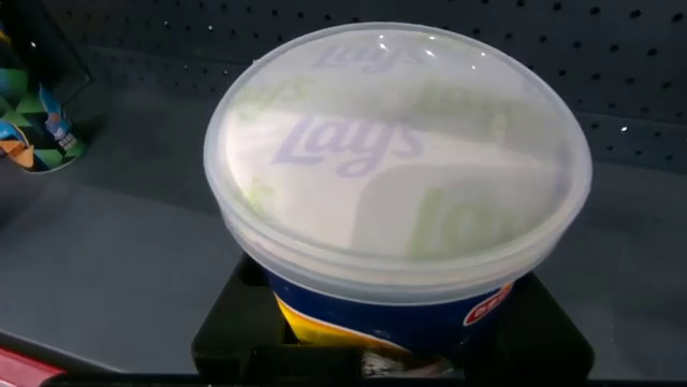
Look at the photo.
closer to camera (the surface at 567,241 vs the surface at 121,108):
The surface at 567,241.
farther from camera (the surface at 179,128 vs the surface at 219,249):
The surface at 179,128.
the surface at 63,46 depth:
41.3 cm.
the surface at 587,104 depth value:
31.3 cm.
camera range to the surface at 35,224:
31.7 cm.
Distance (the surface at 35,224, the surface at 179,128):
15.8 cm.
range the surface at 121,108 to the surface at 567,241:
48.9 cm.
